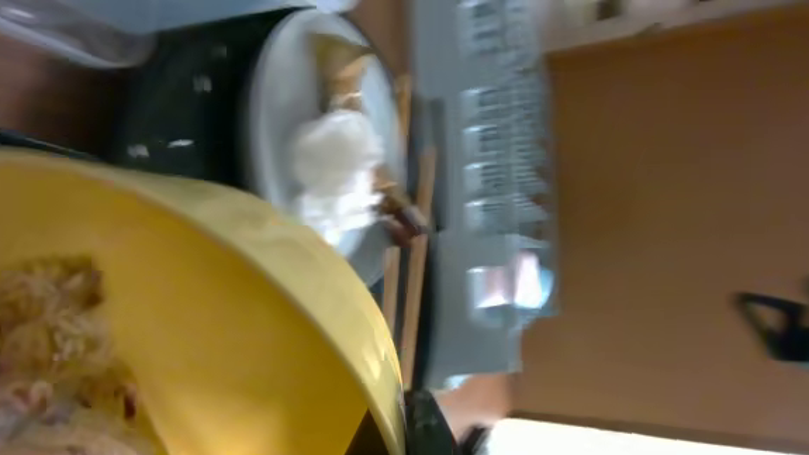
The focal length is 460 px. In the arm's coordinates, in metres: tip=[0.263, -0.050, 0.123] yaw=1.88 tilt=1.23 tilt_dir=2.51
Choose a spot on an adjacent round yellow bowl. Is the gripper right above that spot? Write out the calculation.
Adjacent round yellow bowl: pixel (248, 331)
Where the gripper would land: (103, 383)
Offset right in the image ~ 0.014 m
Offset up in the image ~ 0.015 m
Image right, in the arm's axes = (cos(yaw), sin(yaw)) = (cos(1.88), sin(1.88)) = (-0.304, 0.953)
Image up, in the arm's axes = (-sin(yaw), cos(yaw)) = (-0.953, -0.304)
Move = offset right * image right + offset up * image up = 0.014 * (-0.304, 0.953) + 0.015 * (-0.953, -0.304) = (-0.019, 0.009) m
Target = tip + move = (0.263, -0.050) + (-0.019, 0.009) = (0.244, -0.041) m
Distance to move = sqrt((-0.019)**2 + 0.009**2) = 0.021 m
Lined up (within 0.02 m)? 0.021 >= 0.02, so no
